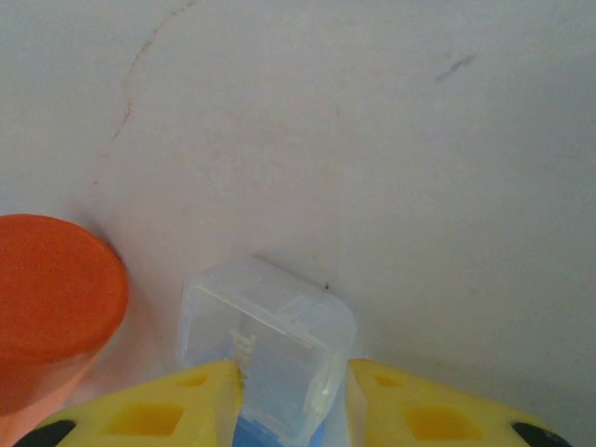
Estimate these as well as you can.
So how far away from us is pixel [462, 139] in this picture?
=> 0.078 m.
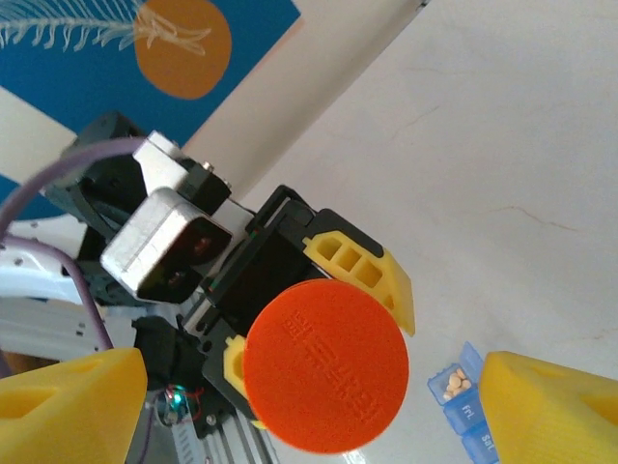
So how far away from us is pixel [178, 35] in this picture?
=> 0.603 m.
